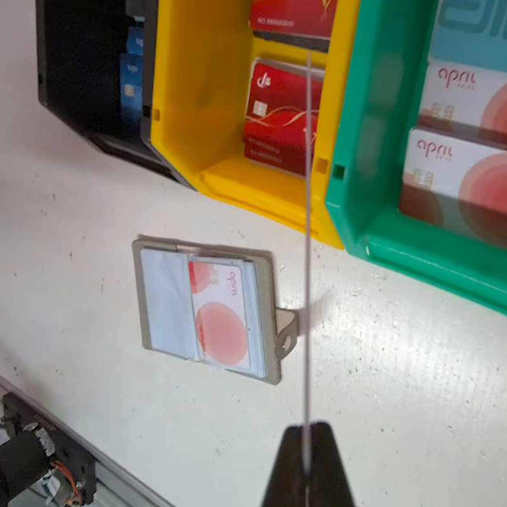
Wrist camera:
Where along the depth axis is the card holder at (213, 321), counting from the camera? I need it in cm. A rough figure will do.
~36 cm.
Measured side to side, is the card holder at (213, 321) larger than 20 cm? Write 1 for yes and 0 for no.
0
